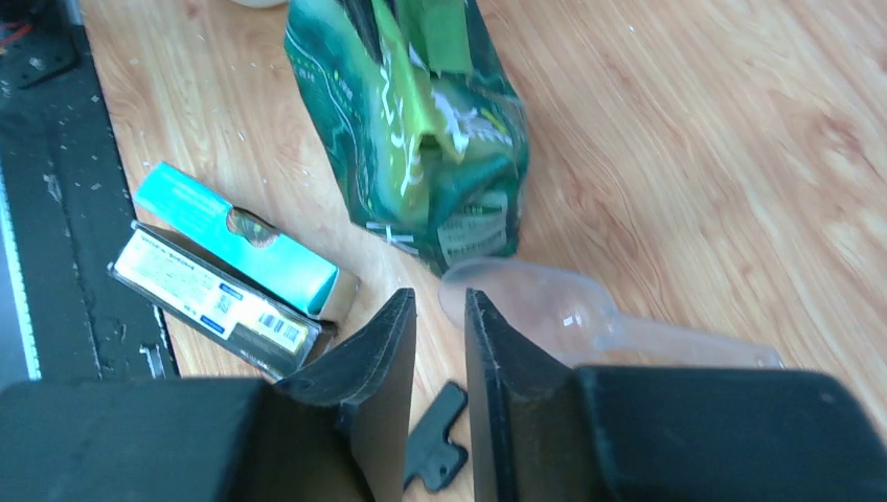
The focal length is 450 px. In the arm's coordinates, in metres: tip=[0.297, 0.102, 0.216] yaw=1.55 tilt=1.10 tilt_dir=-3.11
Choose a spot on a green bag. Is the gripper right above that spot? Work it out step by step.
Green bag: at (414, 105)
Where the gripper would land: (467, 330)
Offset right in the image ≈ -0.010 m
Offset up in the image ≈ 0.076 m
Image right, in the arm's axes = (cos(yaw), sin(yaw)) = (cos(1.55), sin(1.55)) = (0.021, 1.000)
Image up, in the arm's axes = (-sin(yaw), cos(yaw)) = (-1.000, 0.021)
Move = offset right × image right + offset up × image up = -0.010 × (0.021, 1.000) + 0.076 × (-1.000, 0.021) = (-0.076, -0.008) m
Target = tip + move = (0.297, 0.102) + (-0.076, -0.008) = (0.221, 0.094) m
Length of the move = √((-0.076)² + (-0.008)²) = 0.076 m
Lined up (within 0.02 m)? 0.076 ≥ 0.02, so no
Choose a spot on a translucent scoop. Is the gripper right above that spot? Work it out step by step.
Translucent scoop: at (555, 305)
Where the gripper would land: (467, 330)
Offset right in the image ≈ 0.067 m
Offset up in the image ≈ 0.017 m
Image right, in the arm's axes = (cos(yaw), sin(yaw)) = (cos(1.55), sin(1.55)) = (0.021, 1.000)
Image up, in the arm's axes = (-sin(yaw), cos(yaw)) = (-1.000, 0.021)
Move = offset right × image right + offset up × image up = 0.067 × (0.021, 1.000) + 0.017 × (-1.000, 0.021) = (-0.016, 0.067) m
Target = tip + move = (0.297, 0.102) + (-0.016, 0.067) = (0.281, 0.169) m
Length of the move = √((-0.016)² + 0.067²) = 0.069 m
Lined up (within 0.02 m)? 0.069 ≥ 0.02, so no
